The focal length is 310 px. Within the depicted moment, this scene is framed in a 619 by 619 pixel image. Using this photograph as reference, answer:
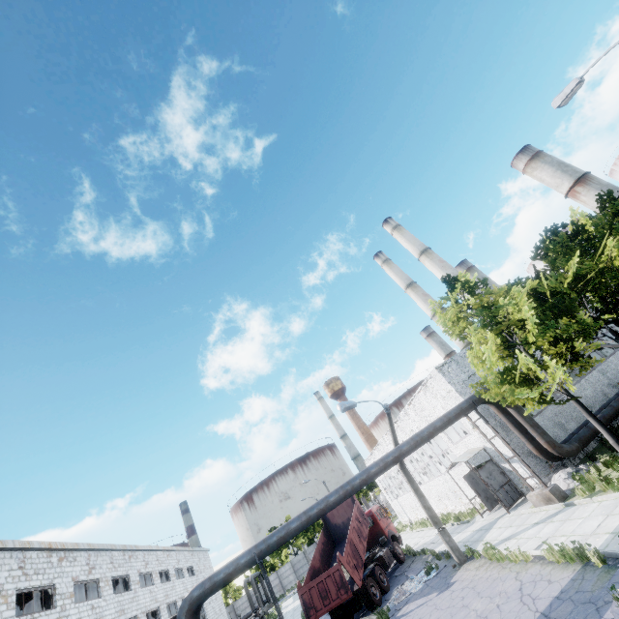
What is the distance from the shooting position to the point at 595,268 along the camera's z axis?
43.2ft

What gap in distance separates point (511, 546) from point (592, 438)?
7.02 m

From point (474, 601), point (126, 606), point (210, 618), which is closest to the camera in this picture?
point (474, 601)

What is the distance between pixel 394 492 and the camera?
35062 mm

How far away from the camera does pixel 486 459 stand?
61.7 ft

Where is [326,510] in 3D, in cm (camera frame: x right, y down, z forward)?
(71, 846, 1304)

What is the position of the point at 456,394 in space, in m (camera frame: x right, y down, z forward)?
(8.94, 5.16, 18.88)

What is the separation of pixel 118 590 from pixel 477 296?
45286 mm

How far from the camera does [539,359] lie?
13.3 meters

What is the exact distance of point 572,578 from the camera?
8492 millimetres

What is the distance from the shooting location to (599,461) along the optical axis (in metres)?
13.5

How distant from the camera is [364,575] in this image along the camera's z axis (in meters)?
17.3

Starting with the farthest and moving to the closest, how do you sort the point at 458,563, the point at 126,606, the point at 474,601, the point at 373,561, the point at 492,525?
the point at 126,606, the point at 373,561, the point at 492,525, the point at 458,563, the point at 474,601

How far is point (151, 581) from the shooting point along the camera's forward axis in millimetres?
26125

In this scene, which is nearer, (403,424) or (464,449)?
(464,449)

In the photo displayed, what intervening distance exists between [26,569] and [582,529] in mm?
23504

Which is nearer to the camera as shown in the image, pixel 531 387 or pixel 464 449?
pixel 531 387

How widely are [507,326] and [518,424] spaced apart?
22.2ft

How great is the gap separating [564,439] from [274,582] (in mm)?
63273

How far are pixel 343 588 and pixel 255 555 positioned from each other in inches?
275

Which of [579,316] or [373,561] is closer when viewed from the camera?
[579,316]

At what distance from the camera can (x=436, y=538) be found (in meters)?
21.7

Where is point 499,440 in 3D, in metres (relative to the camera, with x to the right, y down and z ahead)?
(10.54, 7.26, 17.16)
